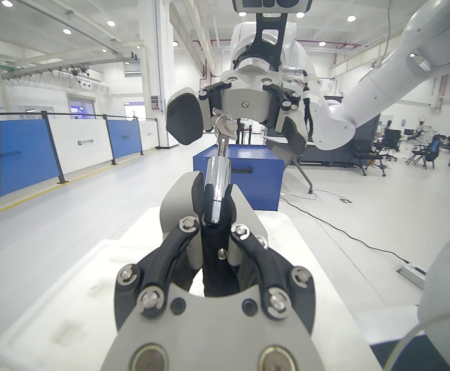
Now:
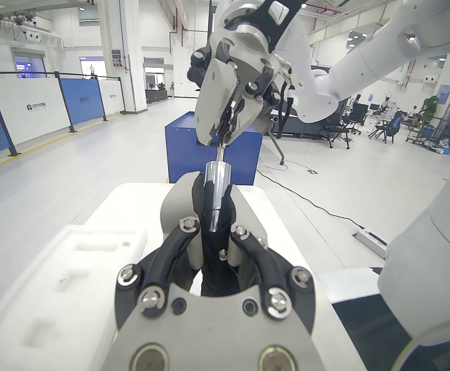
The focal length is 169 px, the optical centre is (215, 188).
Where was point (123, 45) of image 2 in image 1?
[160, 92]
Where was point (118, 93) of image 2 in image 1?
[154, 131]
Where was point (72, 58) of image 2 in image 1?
[118, 103]
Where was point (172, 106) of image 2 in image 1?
[202, 142]
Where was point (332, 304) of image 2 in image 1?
[371, 345]
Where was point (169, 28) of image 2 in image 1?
[199, 76]
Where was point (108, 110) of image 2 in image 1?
[145, 146]
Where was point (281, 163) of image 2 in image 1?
[310, 192]
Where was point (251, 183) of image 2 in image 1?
[275, 209]
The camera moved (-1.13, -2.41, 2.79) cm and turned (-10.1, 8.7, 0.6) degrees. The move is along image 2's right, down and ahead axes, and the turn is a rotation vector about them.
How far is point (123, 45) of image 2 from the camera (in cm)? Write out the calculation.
Same point in image 1: (160, 92)
Lens distortion: too large to triangulate
Depth: about 418.1 cm
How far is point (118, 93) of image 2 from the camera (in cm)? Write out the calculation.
Same point in image 1: (154, 131)
Lens distortion: small
Without the rotation = (154, 131) rotated by (10.1, -8.7, -0.6) degrees = (115, 90)
Parallax in x = 115 - 118 = -3 px, too small to triangulate
Depth: about 495.4 cm
